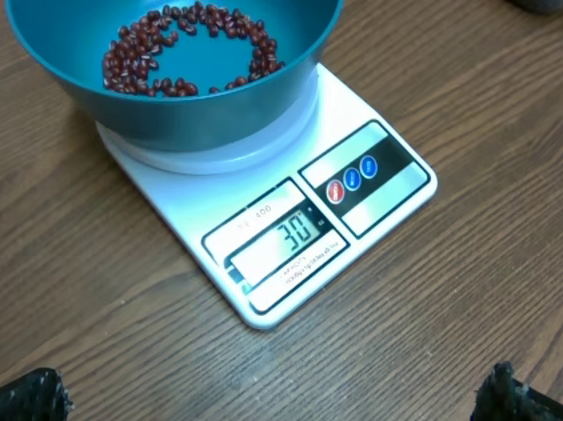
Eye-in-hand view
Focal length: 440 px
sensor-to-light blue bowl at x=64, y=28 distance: 23.7 cm
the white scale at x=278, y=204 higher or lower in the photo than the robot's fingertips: higher
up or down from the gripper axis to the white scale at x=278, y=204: down
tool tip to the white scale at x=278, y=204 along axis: 16.7 cm
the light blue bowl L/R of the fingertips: left
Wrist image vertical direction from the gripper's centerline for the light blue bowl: up
